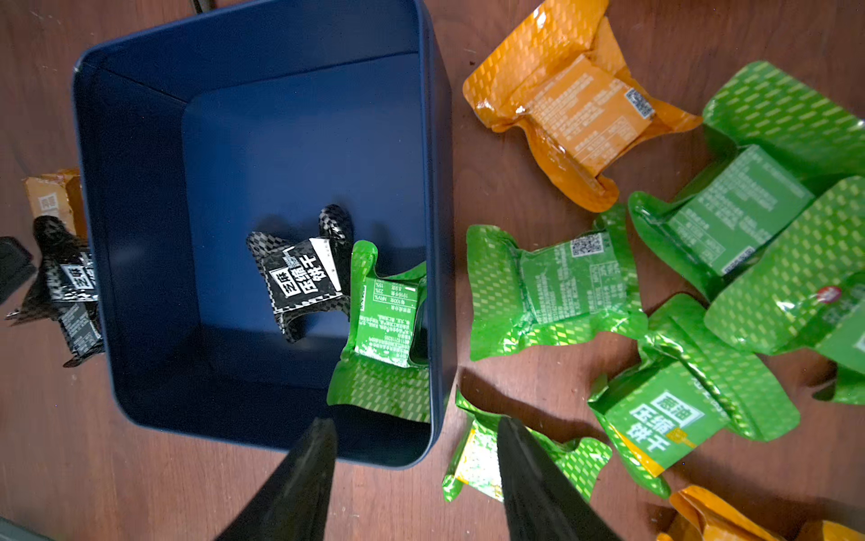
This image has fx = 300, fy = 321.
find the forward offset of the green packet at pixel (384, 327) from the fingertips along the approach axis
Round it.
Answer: 7 cm
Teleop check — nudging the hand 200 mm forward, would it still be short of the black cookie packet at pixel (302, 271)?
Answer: no
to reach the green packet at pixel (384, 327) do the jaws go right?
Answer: no
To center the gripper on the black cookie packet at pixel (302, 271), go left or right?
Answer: left
